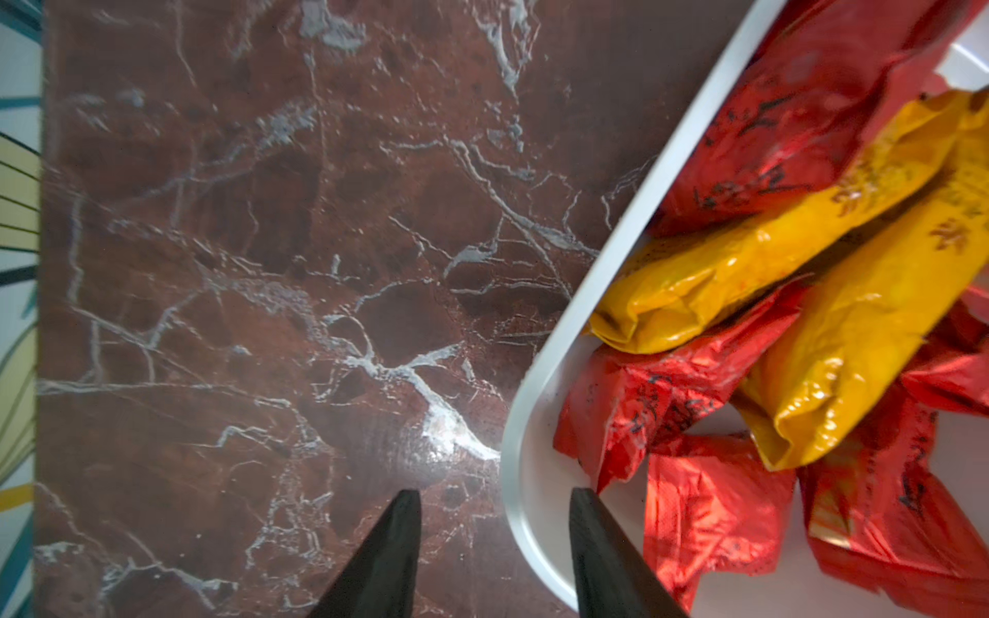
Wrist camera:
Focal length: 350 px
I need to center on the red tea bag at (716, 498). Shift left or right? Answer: right
